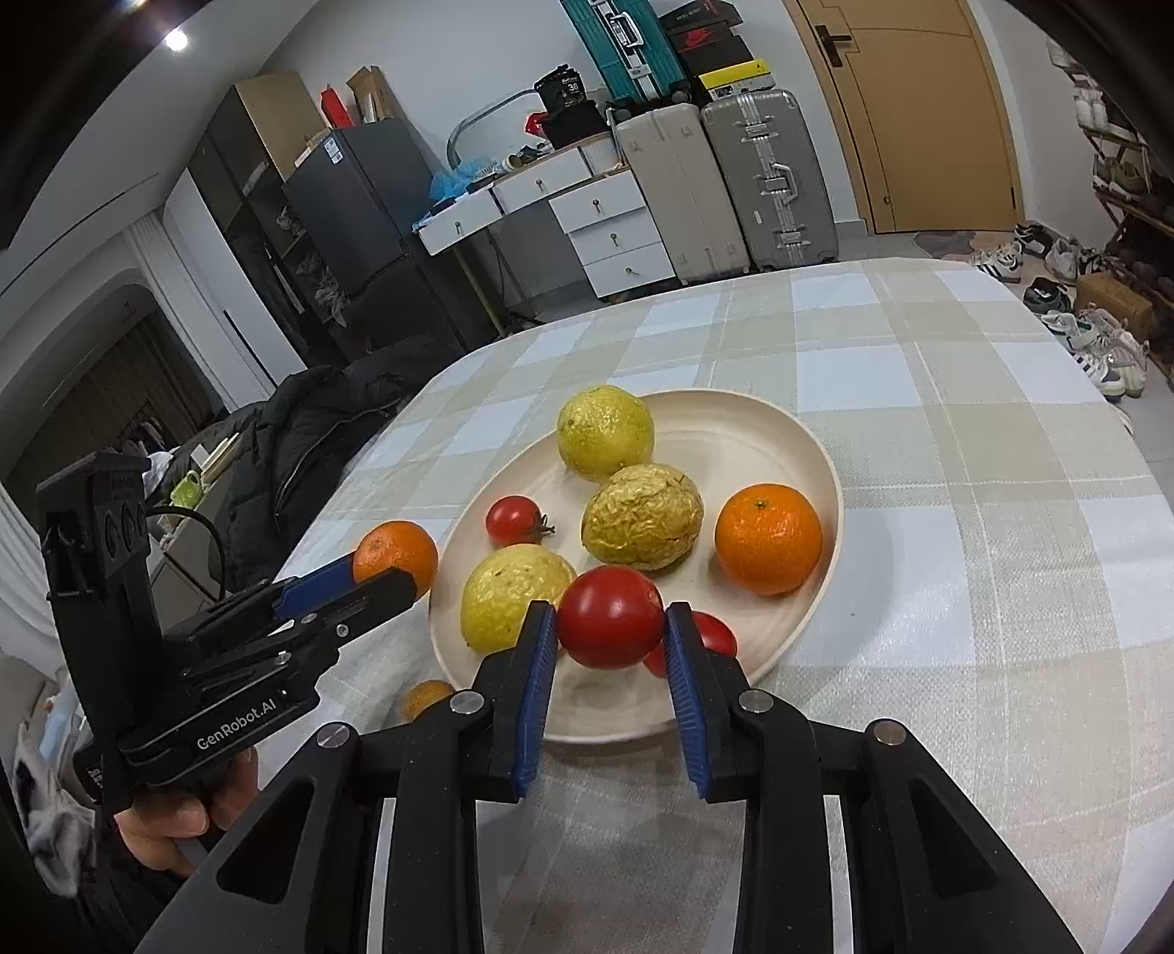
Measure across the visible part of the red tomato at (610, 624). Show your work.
Actual span ≈ 2.9 cm
Edge pixels: (610, 566), (610, 669)
Span in pixels = 669 − 566 = 103 px
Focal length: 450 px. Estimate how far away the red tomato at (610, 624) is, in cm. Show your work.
Depth = focal length × actual span ÷ span in pixels = 450 × 2.9 ÷ 103 = 12.7 cm
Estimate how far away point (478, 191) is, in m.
1.537
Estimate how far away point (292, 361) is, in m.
2.598
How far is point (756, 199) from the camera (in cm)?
123.0
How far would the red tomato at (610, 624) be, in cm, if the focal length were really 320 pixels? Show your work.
Depth = focal length × actual span ÷ span in pixels = 320 × 2.9 ÷ 103 = 9.0 cm
